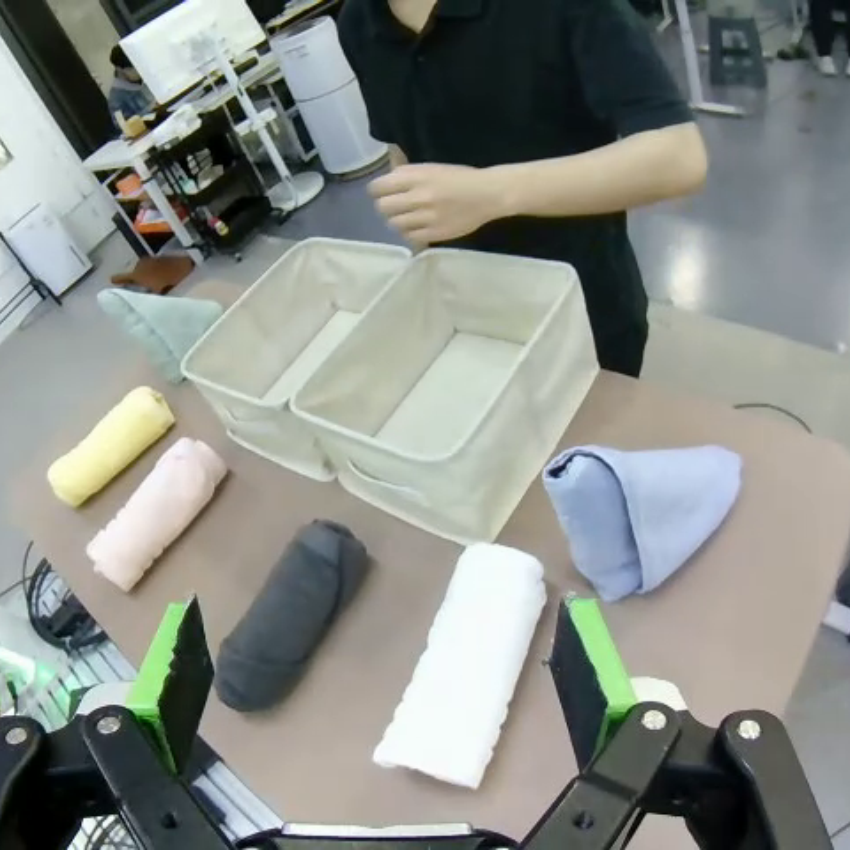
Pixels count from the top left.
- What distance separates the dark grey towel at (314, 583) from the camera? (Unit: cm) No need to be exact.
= 61
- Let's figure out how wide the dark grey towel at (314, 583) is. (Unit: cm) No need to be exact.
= 8
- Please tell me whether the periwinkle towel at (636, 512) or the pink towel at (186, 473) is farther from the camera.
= pink towel
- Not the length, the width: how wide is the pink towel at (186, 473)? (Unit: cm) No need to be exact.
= 8
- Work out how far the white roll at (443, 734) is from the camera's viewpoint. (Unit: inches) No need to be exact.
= 18
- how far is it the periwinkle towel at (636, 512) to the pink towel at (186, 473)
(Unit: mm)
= 546
